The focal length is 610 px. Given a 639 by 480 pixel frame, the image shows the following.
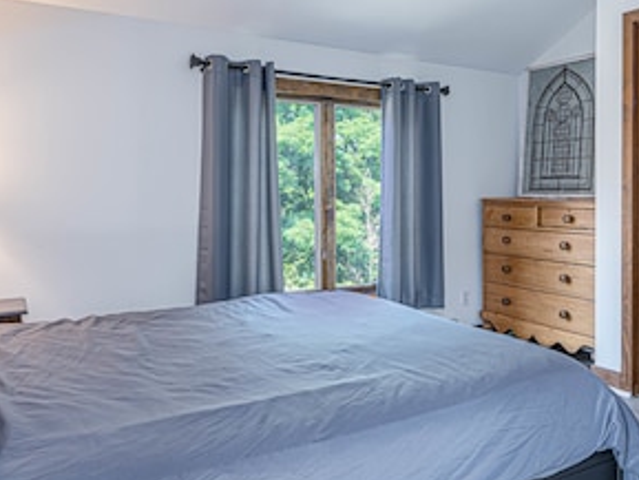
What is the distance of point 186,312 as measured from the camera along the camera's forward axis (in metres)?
2.67

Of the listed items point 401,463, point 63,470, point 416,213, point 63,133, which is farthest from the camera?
point 416,213

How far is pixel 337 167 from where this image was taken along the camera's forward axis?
171 inches

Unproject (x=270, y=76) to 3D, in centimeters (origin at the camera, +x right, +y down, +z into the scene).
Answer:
(-30, -104, 377)

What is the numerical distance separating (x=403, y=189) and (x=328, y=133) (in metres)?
0.69

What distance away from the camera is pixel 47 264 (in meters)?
3.37

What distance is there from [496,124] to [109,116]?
305 cm

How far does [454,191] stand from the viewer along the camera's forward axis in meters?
4.72

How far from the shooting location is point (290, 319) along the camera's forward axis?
252cm

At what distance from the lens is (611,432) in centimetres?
180

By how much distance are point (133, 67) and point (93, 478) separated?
2805 mm

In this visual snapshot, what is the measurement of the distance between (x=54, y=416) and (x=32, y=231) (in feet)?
6.93

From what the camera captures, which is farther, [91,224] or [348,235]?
[348,235]

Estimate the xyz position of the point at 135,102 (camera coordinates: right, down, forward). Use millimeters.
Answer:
(-1057, -808, 3543)

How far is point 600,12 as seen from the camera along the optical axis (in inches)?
130

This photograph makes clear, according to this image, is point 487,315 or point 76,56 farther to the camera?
point 487,315

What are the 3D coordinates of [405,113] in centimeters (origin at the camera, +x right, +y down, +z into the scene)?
(64, -93, 435)

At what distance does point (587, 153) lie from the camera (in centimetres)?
439

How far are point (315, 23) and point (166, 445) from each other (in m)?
3.10

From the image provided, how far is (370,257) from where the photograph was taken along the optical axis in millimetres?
4603

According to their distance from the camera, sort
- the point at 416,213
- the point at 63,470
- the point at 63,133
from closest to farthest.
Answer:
the point at 63,470, the point at 63,133, the point at 416,213

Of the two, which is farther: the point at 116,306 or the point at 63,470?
the point at 116,306

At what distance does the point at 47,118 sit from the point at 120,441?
251 cm
